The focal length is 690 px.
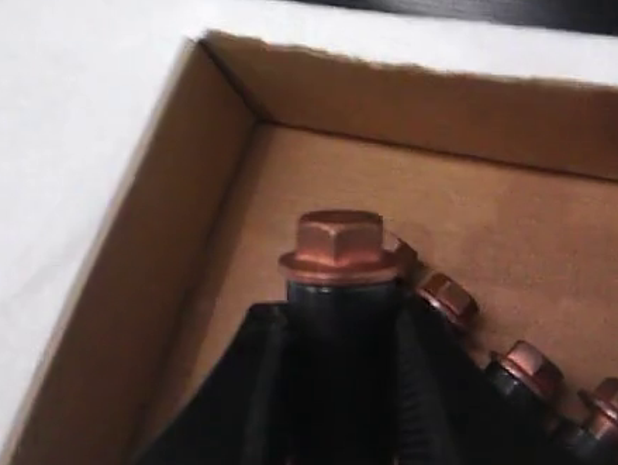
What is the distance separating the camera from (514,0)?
0.885 feet

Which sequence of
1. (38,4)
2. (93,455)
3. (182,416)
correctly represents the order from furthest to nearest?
(38,4) → (93,455) → (182,416)

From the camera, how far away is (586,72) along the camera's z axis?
0.830ft

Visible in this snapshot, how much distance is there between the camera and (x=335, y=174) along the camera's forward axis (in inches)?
10.39

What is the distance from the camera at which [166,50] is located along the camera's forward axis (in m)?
0.287

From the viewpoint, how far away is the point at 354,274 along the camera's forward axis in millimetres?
107

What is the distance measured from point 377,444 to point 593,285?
0.490 ft

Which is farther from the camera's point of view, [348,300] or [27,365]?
[27,365]

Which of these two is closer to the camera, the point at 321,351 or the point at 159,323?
the point at 321,351

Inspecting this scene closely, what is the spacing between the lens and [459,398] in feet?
0.301

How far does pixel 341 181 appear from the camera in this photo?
26.3 cm

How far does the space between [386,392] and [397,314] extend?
12 mm

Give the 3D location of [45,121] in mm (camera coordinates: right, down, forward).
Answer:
(-107, -45, 285)

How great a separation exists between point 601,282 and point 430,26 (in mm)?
118

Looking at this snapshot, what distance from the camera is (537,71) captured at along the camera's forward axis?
0.256 meters

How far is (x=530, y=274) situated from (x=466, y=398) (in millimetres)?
158

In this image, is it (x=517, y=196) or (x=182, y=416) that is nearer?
(x=182, y=416)

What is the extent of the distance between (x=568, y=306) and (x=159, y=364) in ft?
0.464

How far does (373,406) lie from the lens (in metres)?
0.112

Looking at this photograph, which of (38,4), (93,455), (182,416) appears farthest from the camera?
(38,4)

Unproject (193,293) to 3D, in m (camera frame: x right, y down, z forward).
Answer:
(-0.042, 0.022, 0.257)

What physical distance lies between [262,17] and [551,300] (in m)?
0.162

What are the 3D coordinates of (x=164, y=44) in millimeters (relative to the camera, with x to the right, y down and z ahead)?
(-61, -79, 289)
